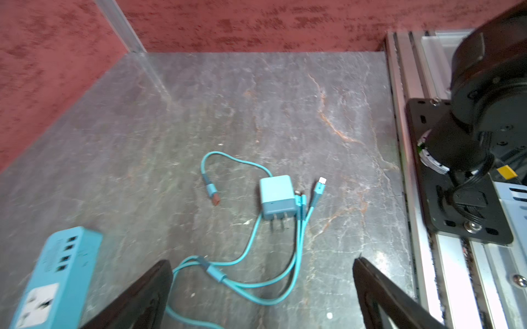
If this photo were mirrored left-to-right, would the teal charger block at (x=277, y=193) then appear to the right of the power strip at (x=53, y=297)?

no

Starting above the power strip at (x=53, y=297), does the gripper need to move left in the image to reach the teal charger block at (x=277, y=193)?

no

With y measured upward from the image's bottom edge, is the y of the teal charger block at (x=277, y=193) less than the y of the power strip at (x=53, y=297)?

no

